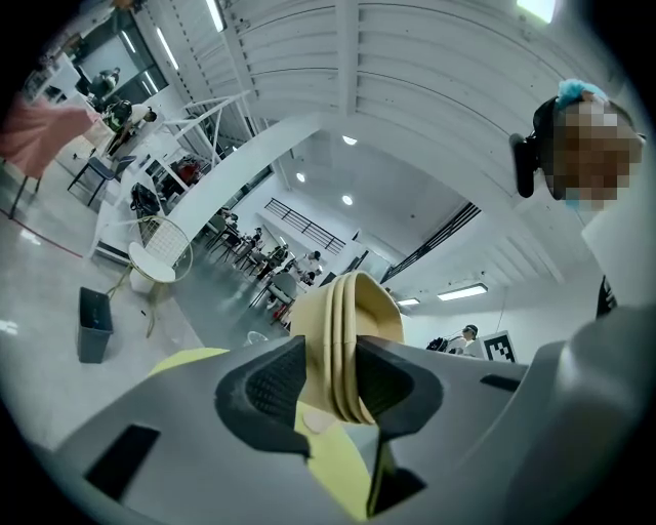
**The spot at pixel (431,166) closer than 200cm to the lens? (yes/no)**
Yes.

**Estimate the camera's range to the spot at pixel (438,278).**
Around 281.1cm.

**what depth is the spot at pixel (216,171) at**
Around 109.0cm.

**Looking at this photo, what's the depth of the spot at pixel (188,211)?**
Around 103.6cm.

